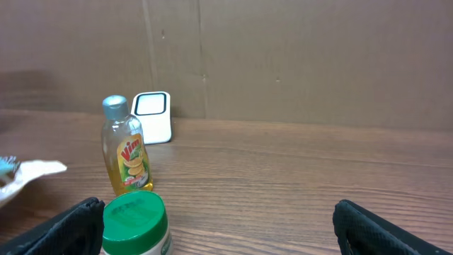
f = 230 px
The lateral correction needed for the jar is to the left.
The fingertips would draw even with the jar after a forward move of 0.075 metres.
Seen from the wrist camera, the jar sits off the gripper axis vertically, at 0.106 metres down.
